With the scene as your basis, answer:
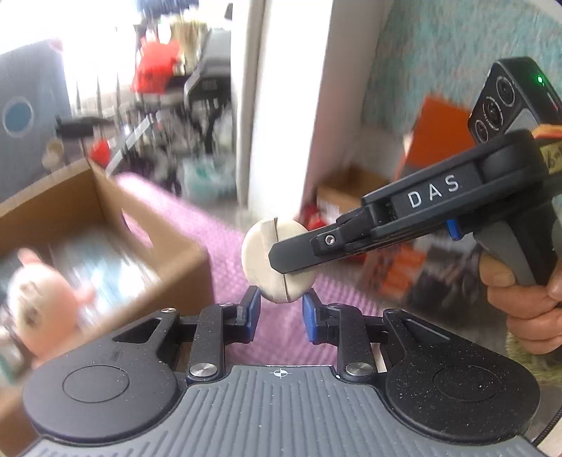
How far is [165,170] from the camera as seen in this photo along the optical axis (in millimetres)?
1456

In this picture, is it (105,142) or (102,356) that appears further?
(105,142)

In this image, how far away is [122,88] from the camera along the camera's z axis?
1.294 m

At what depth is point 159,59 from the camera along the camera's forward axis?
0.989 m

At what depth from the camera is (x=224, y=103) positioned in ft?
3.640

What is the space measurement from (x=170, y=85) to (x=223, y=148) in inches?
18.79

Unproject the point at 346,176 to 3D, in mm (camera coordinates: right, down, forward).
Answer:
(295, -256, 1173)

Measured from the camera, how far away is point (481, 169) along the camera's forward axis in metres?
0.093

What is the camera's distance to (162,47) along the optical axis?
0.967 meters

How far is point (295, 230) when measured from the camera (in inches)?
6.84

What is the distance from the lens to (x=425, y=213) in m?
0.107

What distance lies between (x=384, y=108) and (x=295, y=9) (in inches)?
25.90

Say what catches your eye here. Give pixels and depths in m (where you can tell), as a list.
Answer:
- open cardboard box [176, 246]
- checked tablecloth [228, 239]: 0.379 m
- pink plush toy [39, 302]

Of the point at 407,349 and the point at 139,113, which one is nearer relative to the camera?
the point at 407,349

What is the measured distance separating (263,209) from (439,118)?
33.95 inches

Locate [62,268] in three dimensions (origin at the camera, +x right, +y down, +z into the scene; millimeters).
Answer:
(-289, 47, 254)

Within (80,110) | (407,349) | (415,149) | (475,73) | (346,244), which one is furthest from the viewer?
(80,110)

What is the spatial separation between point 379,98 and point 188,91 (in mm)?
878
